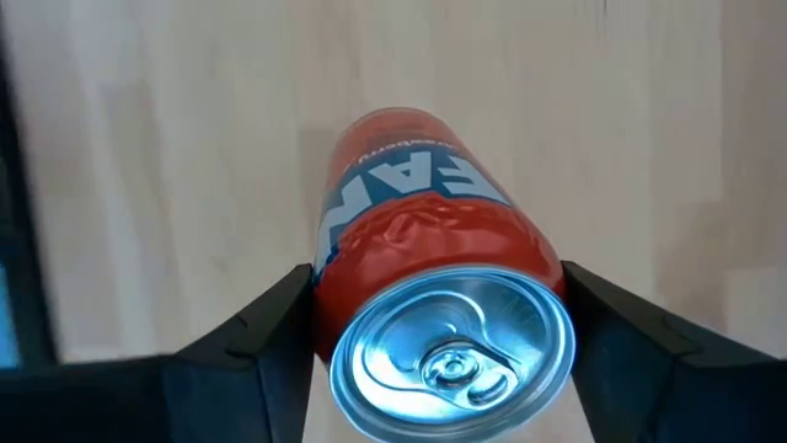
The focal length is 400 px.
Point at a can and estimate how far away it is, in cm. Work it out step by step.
Pixel: (444, 331)
Opposite edges: (315, 275), (562, 275)
Size in the image = 562 - 315 = 247 px
Real size: about 5.4 cm
Depth = focal length * real size / size in the image = 400 * 5.4 / 247 = 8.7 cm
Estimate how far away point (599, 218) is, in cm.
27.0
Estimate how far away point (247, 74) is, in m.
0.264
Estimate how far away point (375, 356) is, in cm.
8.5
